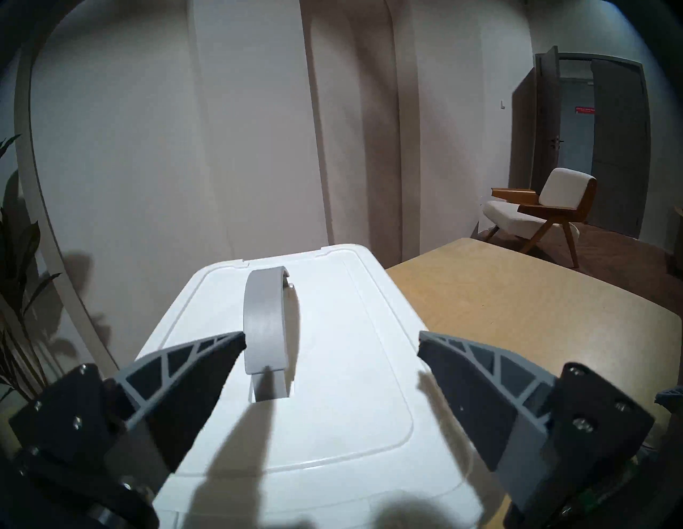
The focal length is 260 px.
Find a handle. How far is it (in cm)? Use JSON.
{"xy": [263, 325], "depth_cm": 15.6}
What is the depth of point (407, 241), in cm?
212.4
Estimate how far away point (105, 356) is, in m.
1.11
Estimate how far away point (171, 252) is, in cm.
123.4
